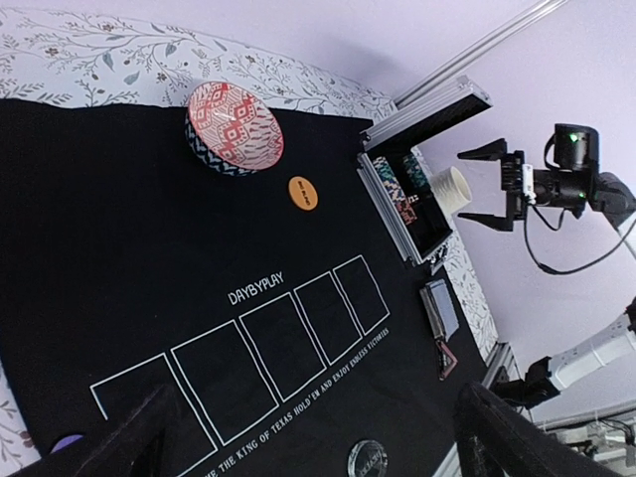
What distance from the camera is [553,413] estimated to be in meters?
0.704

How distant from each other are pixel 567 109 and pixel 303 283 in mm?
755

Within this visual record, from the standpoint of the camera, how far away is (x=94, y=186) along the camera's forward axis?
0.836 feet

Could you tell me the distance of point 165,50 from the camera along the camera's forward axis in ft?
1.240

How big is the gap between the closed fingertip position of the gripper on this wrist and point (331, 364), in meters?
0.285

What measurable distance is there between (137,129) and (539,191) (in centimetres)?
51.8

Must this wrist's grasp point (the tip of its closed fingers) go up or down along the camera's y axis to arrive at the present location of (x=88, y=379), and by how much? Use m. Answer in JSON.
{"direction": "down", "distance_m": 0.054}

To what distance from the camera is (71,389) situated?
0.592 feet

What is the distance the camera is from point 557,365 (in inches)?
20.08

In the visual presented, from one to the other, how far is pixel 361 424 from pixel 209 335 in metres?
0.211

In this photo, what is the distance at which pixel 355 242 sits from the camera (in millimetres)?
480

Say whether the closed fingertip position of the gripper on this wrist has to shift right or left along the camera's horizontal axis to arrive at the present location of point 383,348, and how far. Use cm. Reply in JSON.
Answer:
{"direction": "right", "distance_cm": 9.1}

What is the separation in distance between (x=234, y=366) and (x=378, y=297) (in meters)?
0.247

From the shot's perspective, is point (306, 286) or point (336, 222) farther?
point (336, 222)

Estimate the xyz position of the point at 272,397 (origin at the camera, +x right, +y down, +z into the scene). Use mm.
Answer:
(-41, 156, 296)

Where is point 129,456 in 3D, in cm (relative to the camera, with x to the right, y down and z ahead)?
(-4.6, 5.6, 6.3)

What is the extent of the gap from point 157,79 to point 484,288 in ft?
2.836

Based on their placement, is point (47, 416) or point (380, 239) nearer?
point (47, 416)

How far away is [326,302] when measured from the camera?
396mm

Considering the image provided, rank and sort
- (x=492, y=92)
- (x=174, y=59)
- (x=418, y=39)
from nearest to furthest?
(x=174, y=59) < (x=418, y=39) < (x=492, y=92)

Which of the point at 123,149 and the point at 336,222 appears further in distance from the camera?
the point at 336,222

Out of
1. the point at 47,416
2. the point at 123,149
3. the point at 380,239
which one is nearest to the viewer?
the point at 47,416

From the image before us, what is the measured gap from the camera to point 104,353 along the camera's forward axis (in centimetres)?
21.2

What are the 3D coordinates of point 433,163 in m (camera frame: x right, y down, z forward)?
(0.327, -0.196, 0.886)

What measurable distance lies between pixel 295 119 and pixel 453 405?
1.768 feet

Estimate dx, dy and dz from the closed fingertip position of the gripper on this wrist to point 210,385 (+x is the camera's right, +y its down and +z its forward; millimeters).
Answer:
(-91, 78, 169)

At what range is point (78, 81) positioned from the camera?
10.83 inches
